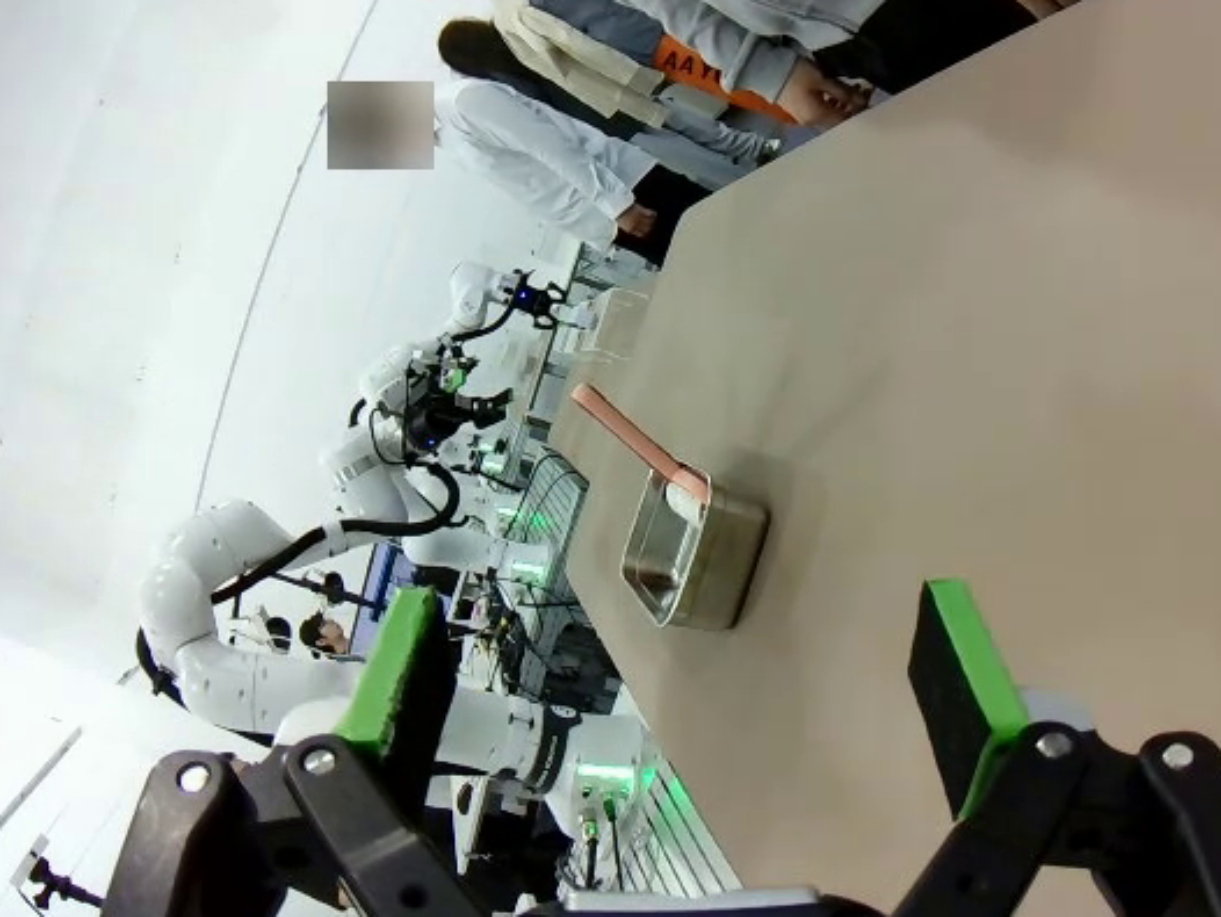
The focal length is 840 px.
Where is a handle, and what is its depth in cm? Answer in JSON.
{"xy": [583, 393], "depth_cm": 68.1}
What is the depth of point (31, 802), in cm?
234.9
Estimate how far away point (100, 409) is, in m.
3.59
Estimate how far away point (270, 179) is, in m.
3.77
